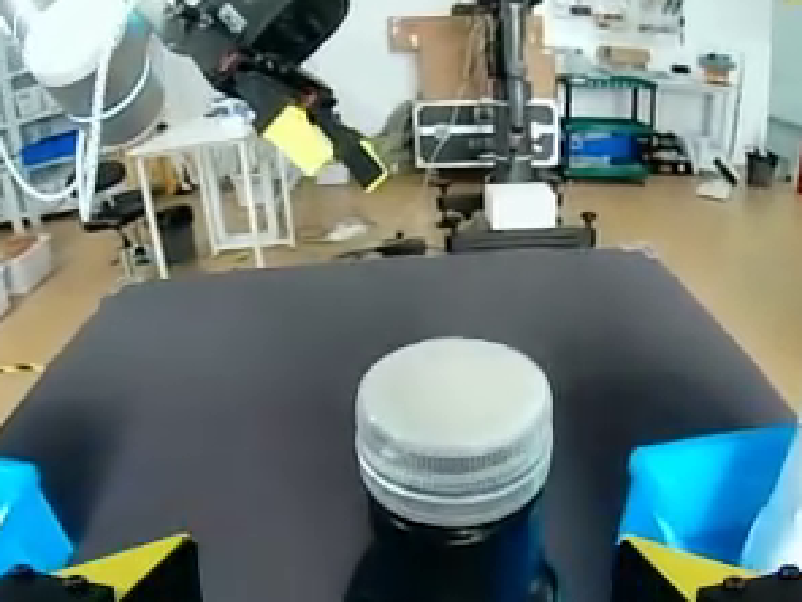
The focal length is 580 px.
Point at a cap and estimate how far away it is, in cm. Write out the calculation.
Location: (453, 416)
Endpoints: (356, 432), (551, 432)
Size in pixels = 551 - 356 = 195 px
Real size ~ 3.7 cm
Depth = focal length * real size / size in pixels = 580 * 3.7 / 195 = 11.0 cm
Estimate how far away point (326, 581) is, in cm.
29.8
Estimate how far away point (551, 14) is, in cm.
367.5
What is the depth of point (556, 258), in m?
0.67
